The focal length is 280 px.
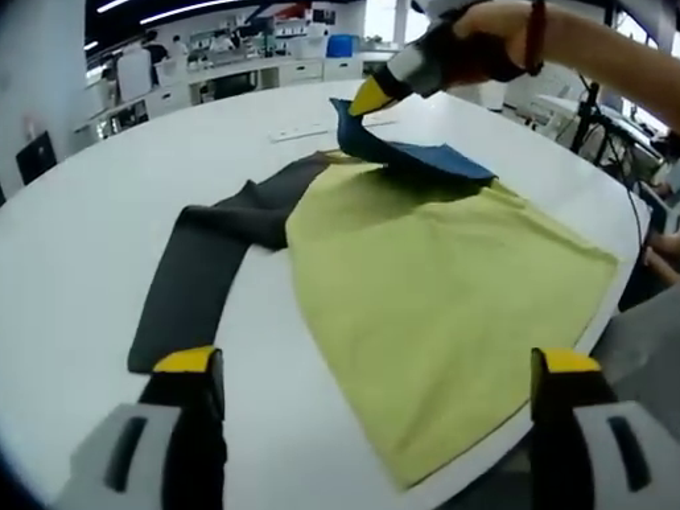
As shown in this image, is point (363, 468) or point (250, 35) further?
point (250, 35)

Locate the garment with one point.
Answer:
(448, 308)

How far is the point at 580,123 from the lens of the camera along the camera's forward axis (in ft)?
2.027

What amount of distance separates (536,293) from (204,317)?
318 mm

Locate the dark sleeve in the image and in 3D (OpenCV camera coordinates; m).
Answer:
(197,275), at (-0.148, 0.023, 0.262)

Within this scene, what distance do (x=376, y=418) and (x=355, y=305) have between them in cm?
9.7

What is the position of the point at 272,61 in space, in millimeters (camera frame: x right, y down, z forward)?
(-679, -1743, 2066)

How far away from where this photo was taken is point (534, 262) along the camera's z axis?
0.259m

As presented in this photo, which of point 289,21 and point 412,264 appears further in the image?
point 289,21

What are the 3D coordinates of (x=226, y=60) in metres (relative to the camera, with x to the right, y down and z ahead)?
(-1.549, -2.415, 2.714)

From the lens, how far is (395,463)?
0.462 feet

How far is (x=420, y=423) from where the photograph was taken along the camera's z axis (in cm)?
15.8

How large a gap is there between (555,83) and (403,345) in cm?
518.0

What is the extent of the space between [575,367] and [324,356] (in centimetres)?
17.0

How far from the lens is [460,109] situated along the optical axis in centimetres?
74.4

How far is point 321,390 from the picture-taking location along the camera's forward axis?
184 millimetres

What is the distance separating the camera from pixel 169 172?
44.3 centimetres

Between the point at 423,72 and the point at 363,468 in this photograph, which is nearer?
the point at 363,468

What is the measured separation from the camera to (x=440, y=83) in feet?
0.658
